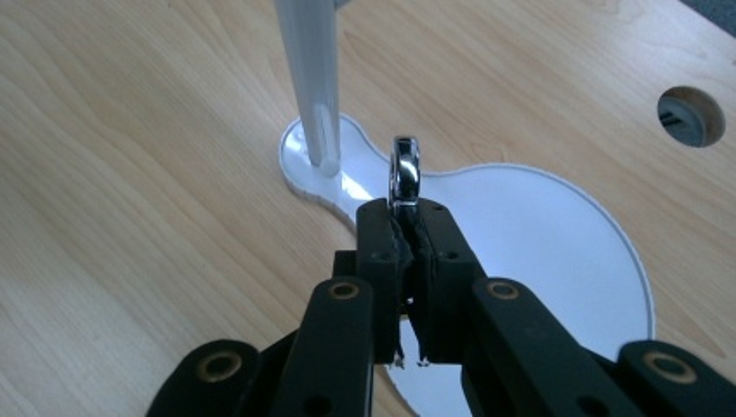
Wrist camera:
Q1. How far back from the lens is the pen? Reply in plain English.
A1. I can't spot any pen.

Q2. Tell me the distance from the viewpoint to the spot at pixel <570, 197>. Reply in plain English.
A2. Roughly 9.4 inches.

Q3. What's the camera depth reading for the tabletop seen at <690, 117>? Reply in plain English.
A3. Looks like 11.2 inches.

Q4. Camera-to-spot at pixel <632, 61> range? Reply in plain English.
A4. I'd say 11.1 inches.

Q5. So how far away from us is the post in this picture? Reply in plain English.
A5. About 6.3 inches from the camera.

